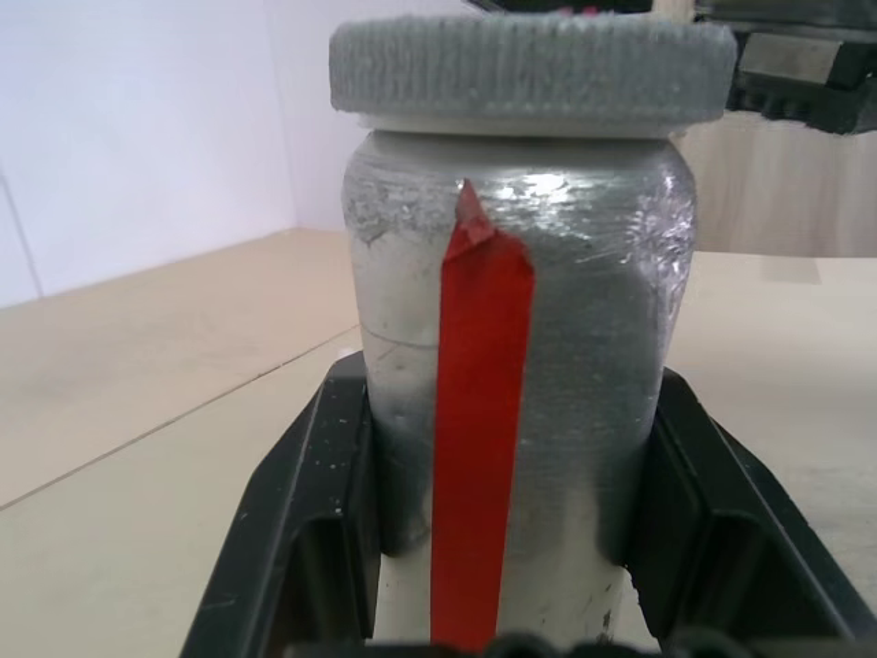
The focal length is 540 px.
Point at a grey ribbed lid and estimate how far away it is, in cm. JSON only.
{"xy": [600, 69], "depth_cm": 5.4}
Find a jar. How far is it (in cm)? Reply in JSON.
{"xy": [488, 102], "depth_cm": 5.5}
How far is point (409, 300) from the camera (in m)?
0.06
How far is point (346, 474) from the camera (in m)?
0.06
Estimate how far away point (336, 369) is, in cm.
7.9
